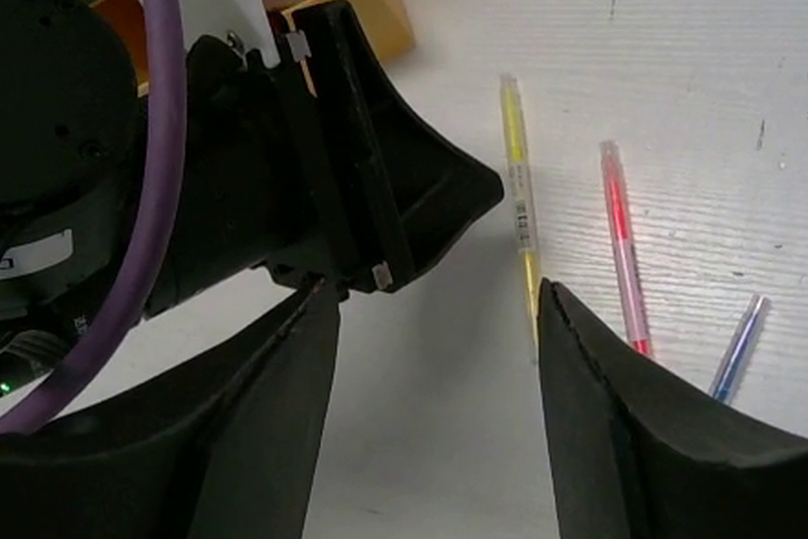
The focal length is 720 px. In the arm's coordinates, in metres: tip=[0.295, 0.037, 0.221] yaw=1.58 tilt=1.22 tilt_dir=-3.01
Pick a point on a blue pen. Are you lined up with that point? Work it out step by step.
Blue pen: pixel (730, 373)
Spot straight below the gripper: (595, 385)
Gap right in the picture ≈ 0.060 m
Gap up in the picture ≈ 0.002 m
Picture right, in the arm's axes = (cos(yaw), sin(yaw)) = (cos(1.58), sin(1.58)) = (-0.009, 1.000)
Picture up, in the arm's axes = (-sin(yaw), cos(yaw)) = (-1.000, -0.009)
Move = gap right × picture right + gap up × picture up = 0.060 × (-0.009, 1.000) + 0.002 × (-1.000, -0.009) = (-0.003, 0.060) m
Goal = tip + move = (0.295, 0.037) + (-0.003, 0.060) = (0.292, 0.097) m
Distance to move = √((-0.003)² + 0.060²) = 0.060 m
Lined up (within 0.02 m)? 0.060 ≥ 0.02, so no
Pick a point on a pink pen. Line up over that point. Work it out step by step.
Pink pen: pixel (611, 162)
Spot straight below the gripper: (595, 385)
Gap right in the picture ≈ 0.013 m
Gap up in the picture ≈ 0.108 m
Picture right, in the arm's axes = (cos(yaw), sin(yaw)) = (cos(1.58), sin(1.58)) = (-0.009, 1.000)
Picture up, in the arm's axes = (-sin(yaw), cos(yaw)) = (-1.000, -0.009)
Move = gap right × picture right + gap up × picture up = 0.013 × (-0.009, 1.000) + 0.108 × (-1.000, -0.009) = (-0.108, 0.012) m
Goal = tip + move = (0.295, 0.037) + (-0.108, 0.012) = (0.187, 0.049) m
Distance to move = √((-0.108)² + 0.012²) = 0.109 m
Lined up already (within 0.02 m)? 0.109 ≥ 0.02, so no
